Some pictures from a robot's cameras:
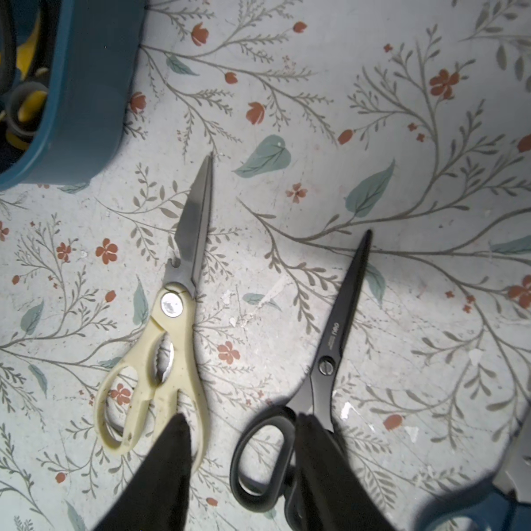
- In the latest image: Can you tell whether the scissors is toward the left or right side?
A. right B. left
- B
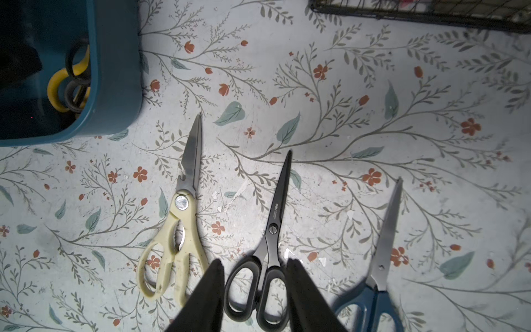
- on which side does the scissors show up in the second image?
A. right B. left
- B
